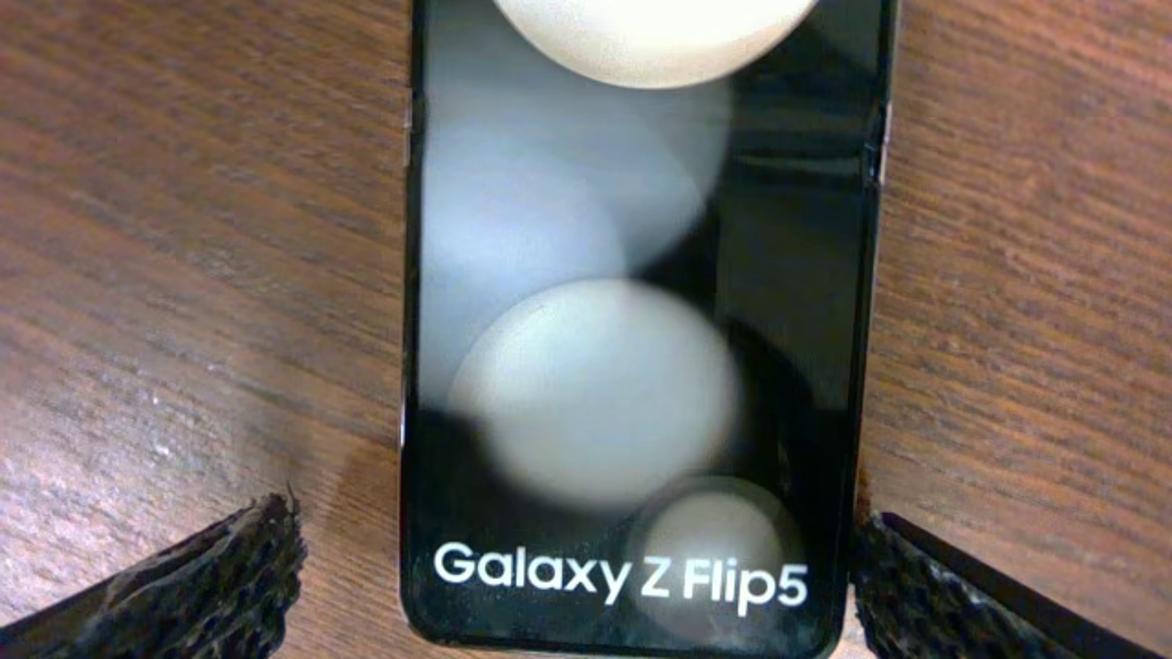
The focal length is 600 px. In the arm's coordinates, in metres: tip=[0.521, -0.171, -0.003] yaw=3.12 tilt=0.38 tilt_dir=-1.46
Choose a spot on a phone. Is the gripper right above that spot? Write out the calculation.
Phone: pixel (645, 191)
Going straight down, the gripper lands at: (581, 540)
Offset right in the image ≈ 0.009 m
Offset up in the image ≈ 0.054 m
Image right, in the arm's axes = (cos(yaw), sin(yaw)) = (cos(3.12), sin(3.12)) = (-1.000, 0.022)
Image up, in the arm's axes = (-sin(yaw), cos(yaw)) = (-0.022, -1.000)
Move = offset right × image right + offset up × image up = 0.009 × (-1.000, 0.022) + 0.054 × (-0.022, -1.000) = (-0.010, -0.054) m
Target = tip + move = (0.521, -0.171) + (-0.010, -0.054) = (0.511, -0.225) m
Length of the move = √((-0.010)² + (-0.054)²) = 0.055 m
Lined up (within 0.02 m)? 0.055 ≥ 0.02, so no
